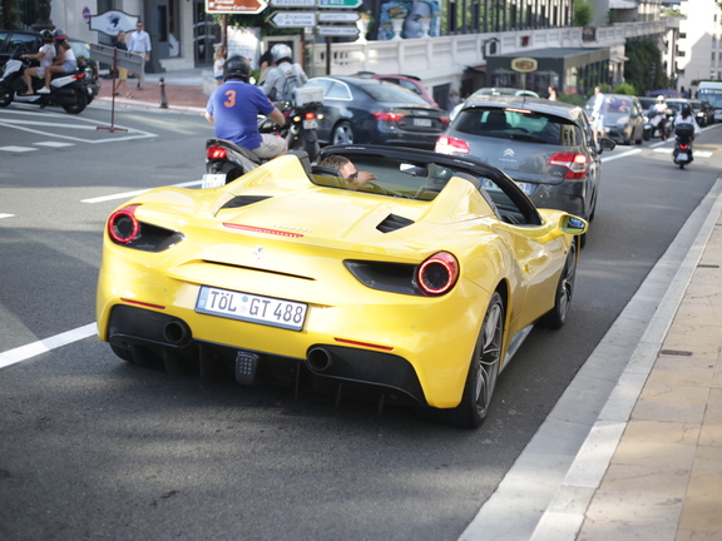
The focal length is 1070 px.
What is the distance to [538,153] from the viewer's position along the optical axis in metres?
11.9

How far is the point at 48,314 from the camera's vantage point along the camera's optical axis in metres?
7.16

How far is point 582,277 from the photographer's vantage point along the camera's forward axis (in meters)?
10.3

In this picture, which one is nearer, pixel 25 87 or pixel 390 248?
pixel 390 248

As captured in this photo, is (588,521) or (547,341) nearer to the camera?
(588,521)

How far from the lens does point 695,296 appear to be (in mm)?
9356

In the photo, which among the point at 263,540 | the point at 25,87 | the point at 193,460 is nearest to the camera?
the point at 263,540

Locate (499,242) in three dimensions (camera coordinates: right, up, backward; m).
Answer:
(0.73, 0.15, -5.64)

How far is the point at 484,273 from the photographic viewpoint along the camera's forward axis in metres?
5.21

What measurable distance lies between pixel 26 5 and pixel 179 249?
123 feet

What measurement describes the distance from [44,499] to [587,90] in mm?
64011

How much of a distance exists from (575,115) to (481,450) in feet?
25.8

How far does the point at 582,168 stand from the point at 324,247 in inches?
300

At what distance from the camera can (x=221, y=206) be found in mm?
5520

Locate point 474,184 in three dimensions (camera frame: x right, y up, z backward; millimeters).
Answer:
(635, 480, -5999)

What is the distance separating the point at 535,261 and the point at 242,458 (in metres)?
2.54

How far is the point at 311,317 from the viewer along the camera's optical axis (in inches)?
192

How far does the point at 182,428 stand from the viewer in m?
5.13

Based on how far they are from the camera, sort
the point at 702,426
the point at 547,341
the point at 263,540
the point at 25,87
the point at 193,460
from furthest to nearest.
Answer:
the point at 25,87 → the point at 547,341 → the point at 702,426 → the point at 193,460 → the point at 263,540

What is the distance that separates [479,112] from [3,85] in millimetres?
15211

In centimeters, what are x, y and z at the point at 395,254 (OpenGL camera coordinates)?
(16, 7, -488)

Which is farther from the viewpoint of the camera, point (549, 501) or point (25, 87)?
point (25, 87)

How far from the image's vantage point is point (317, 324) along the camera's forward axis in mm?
4852
